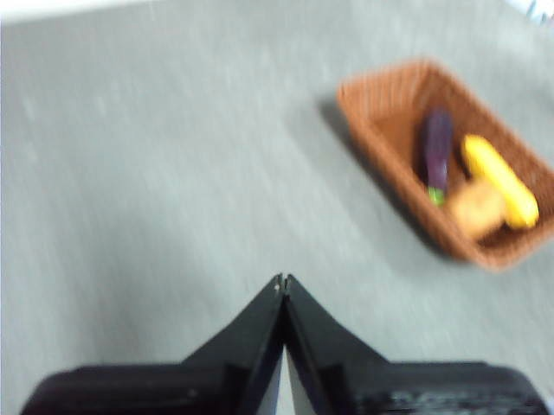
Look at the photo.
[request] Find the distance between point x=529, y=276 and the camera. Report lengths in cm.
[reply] 47.5 cm
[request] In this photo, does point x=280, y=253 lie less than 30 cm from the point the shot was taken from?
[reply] No
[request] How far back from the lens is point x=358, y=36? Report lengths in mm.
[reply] 708 mm
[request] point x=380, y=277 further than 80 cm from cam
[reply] No
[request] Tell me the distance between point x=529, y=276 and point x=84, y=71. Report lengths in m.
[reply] 0.646 m
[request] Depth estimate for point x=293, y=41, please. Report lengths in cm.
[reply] 67.2 cm
